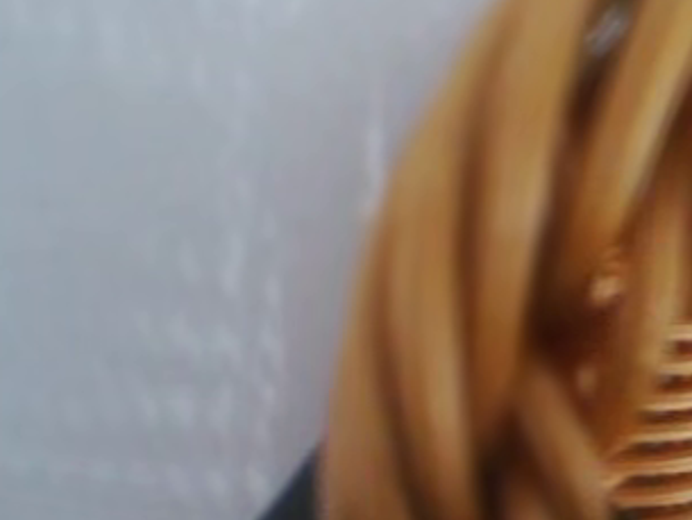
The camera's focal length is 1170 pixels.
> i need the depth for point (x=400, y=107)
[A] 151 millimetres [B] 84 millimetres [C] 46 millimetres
A
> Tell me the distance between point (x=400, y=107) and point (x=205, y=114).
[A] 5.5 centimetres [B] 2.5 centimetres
B
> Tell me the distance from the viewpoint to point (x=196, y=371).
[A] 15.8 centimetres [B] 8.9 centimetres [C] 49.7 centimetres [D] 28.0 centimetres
A
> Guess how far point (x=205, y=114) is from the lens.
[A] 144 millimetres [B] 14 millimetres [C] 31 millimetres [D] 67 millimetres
A
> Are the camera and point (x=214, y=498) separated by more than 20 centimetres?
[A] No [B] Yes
A
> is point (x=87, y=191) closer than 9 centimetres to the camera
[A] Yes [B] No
B
